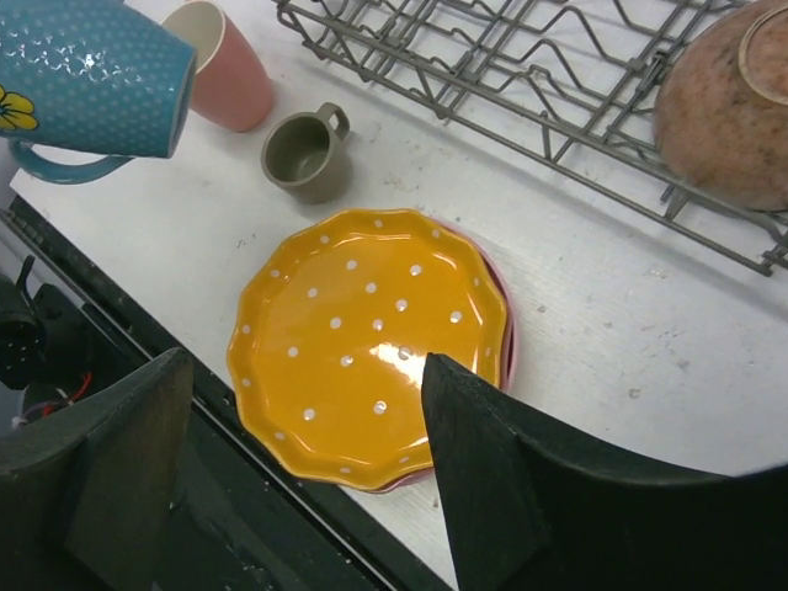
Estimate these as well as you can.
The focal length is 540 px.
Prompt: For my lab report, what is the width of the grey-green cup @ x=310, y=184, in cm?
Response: 6.9

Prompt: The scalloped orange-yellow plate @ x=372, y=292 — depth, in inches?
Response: 15.2

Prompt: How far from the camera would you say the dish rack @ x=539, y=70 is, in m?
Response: 0.394

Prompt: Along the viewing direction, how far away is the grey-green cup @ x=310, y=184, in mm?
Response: 427

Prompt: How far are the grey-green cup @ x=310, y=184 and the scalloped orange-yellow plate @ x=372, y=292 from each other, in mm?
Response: 106

